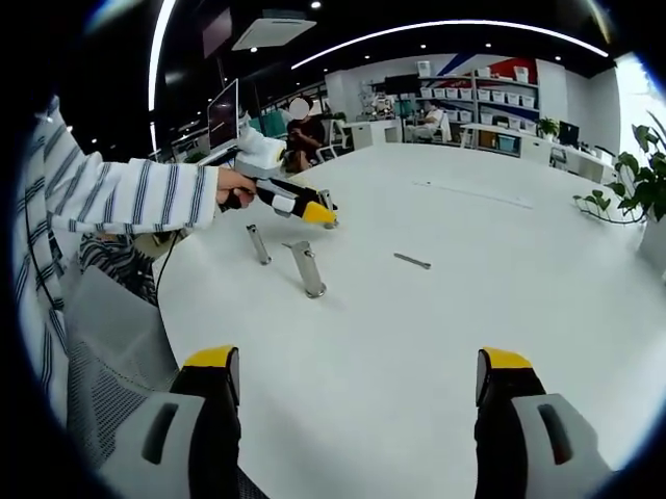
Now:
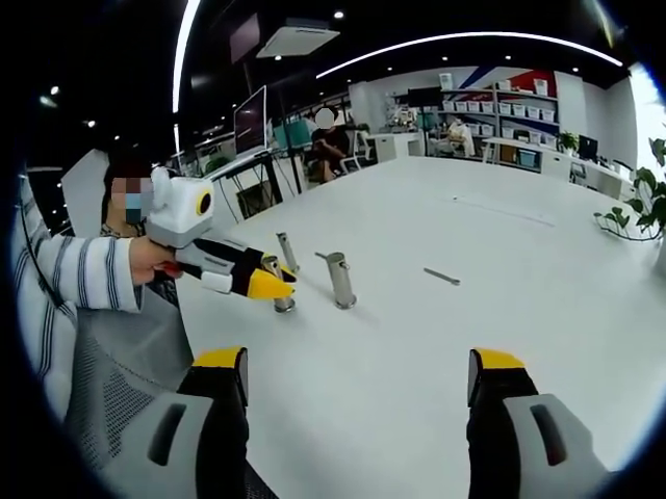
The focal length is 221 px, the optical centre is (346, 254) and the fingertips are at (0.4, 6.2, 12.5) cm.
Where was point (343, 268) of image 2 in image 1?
[309, 257]
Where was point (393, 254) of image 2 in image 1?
[364, 240]
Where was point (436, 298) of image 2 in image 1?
[406, 284]
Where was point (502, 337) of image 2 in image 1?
[479, 325]
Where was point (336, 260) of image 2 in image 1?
[302, 249]
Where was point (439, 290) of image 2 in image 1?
[410, 275]
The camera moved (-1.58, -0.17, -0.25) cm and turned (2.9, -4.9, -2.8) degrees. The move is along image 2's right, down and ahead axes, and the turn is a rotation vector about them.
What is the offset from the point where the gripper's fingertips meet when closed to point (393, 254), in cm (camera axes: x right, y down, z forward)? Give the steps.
In image 1: (364, 240)
Lens distortion: small
With the camera's turn undone = (364, 240) rotated by (-2.9, 4.9, 2.8) degrees = (384, 252)
Parallax in x = 384 − 393 = -9 px, too small to triangulate
Depth ≈ 32.4 cm
Right of the camera ≈ 7.1 cm
Down from the camera ≈ 0.0 cm
Offset = (right, down, depth) − fingertips = (7.1, 0.0, 32.4) − (0.4, 6.2, 12.5) = (6.7, -6.2, 19.9) cm
If I closed now, would that point be between the fingertips? no
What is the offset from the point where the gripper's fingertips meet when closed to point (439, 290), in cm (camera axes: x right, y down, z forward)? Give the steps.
In image 1: (410, 275)
Lens distortion: small
With the camera's turn undone = (410, 275) rotated by (-2.9, 4.9, 2.8) degrees = (430, 291)
Parallax in x = 430 − 439 = -9 px, too small to triangulate
Depth ≈ 24.2 cm
Right of the camera ≈ 11.0 cm
Down from the camera ≈ 4.3 cm
Offset = (right, down, depth) − fingertips = (11.0, 4.3, 24.2) − (0.4, 6.2, 12.5) = (10.6, -1.9, 11.7) cm
If I closed now, would that point be between the fingertips? no
